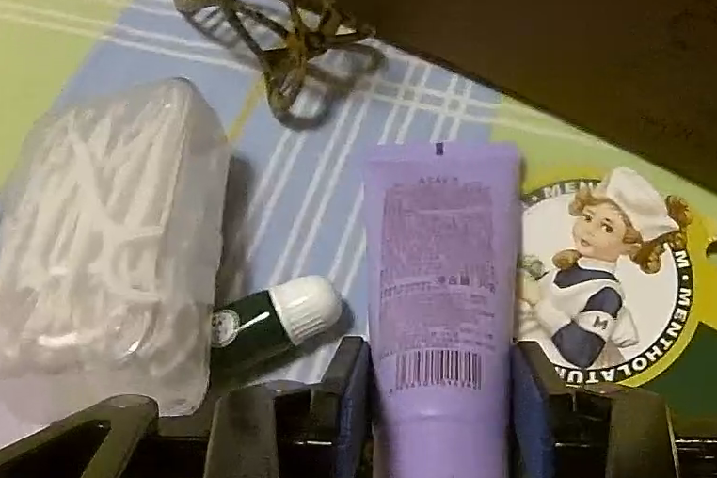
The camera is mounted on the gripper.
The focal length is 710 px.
(1) If the round cartoon-chef badge were packed so it is in the same image column as the white cap at pixel (308, 304), would that mean pushing it right?
Solution: no
(2) To slide the round cartoon-chef badge to the nearest side edge of the photo, which way should it move, right or left?
Solution: right
